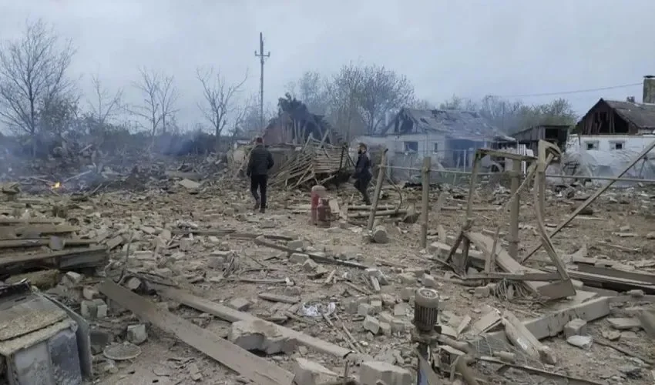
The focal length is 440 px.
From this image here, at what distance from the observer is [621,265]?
6.55 m

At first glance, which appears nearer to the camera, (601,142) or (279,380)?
(279,380)

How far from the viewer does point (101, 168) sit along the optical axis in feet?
64.7

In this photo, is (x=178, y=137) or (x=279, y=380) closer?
(x=279, y=380)

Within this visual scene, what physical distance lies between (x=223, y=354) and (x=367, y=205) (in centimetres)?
875

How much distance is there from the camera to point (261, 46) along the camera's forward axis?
3203cm

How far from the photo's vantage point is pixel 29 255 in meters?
5.08

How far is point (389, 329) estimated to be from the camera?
4180mm

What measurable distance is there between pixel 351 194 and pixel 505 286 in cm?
1143

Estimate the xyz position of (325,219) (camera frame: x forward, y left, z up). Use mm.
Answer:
(9969, 44, -606)

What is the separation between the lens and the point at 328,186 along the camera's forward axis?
17875 millimetres

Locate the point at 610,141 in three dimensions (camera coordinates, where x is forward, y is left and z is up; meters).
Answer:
(27.17, -17.59, 3.18)

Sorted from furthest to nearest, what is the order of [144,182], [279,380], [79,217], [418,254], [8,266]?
[144,182] > [79,217] > [418,254] > [8,266] > [279,380]

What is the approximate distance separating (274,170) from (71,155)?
32.5ft

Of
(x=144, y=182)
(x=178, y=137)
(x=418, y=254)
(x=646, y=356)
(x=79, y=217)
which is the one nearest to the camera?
(x=646, y=356)

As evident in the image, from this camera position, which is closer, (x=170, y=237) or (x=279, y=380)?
(x=279, y=380)

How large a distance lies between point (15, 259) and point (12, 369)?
8.26ft

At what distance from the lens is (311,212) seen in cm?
1061

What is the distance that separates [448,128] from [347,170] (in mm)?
18245

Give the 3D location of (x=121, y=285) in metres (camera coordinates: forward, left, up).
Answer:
(4.99, 2.35, -1.06)

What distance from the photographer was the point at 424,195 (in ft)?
25.5

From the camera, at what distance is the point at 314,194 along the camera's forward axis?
1020 cm

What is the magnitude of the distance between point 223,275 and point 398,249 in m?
3.22
